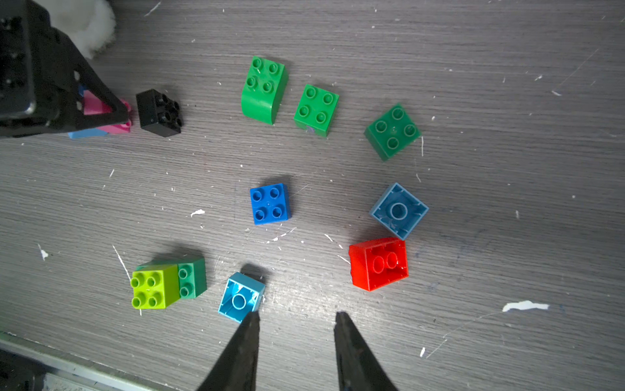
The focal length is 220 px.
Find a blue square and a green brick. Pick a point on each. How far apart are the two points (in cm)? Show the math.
Blue square: at (398, 209), depth ≈ 18.1 cm
Green brick: at (317, 102), depth ≈ 19.0 cm
Difference across the image ≈ 10.9 cm
Depth difference = 19.0 - 18.1 = 0.9 cm
Straight-line distance = √(difference across the image² + depth difference²) = √(10.9² + 0.9²) = 10.9 cm
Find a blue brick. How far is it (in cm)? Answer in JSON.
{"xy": [244, 291], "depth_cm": 20.1}
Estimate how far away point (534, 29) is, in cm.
18.1
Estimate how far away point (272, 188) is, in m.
0.192
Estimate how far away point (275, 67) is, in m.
0.194
